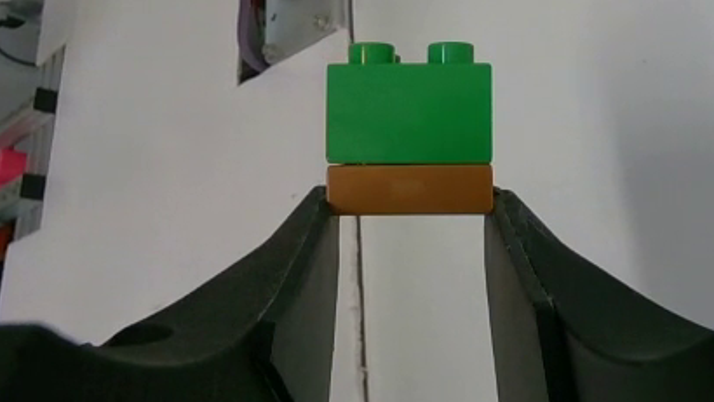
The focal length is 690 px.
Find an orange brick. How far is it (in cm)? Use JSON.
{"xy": [361, 188], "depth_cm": 13.1}
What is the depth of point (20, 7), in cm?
121.9
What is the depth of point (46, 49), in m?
0.90
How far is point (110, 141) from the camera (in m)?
0.69
